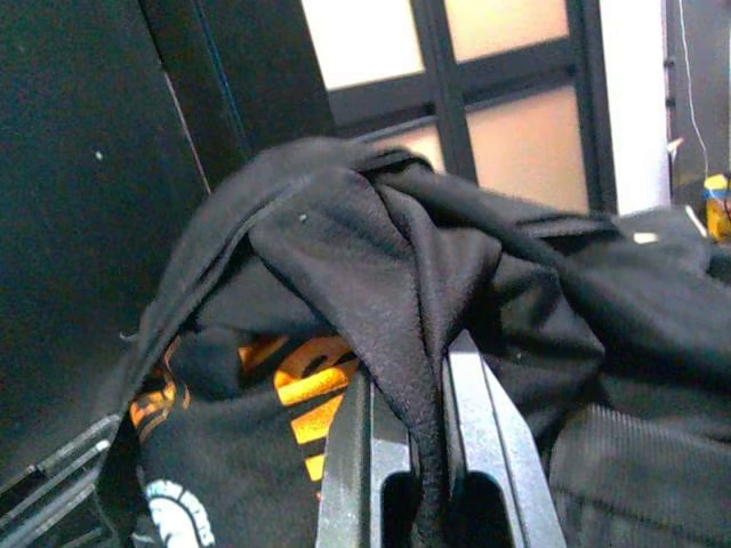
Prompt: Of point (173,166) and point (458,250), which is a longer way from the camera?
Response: Point (173,166)

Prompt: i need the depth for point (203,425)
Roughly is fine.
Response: 0.12 meters

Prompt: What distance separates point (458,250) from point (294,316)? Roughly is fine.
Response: 0.04 meters

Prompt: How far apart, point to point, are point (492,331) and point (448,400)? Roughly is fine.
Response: 0.04 meters

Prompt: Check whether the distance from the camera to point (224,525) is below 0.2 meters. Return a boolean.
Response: True

